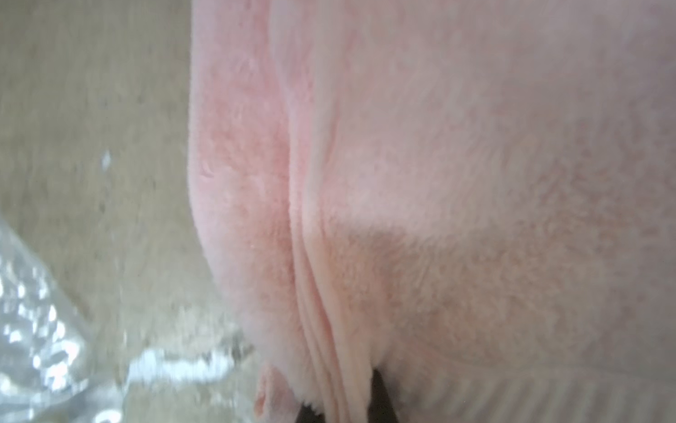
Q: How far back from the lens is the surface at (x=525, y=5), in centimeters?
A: 8 centimeters
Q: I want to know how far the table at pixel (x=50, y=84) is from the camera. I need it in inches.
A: 4 inches
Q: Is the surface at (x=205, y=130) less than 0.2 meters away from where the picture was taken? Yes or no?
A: Yes
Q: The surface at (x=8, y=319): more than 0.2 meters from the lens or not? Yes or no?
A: No
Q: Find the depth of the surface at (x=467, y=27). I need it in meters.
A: 0.08 meters
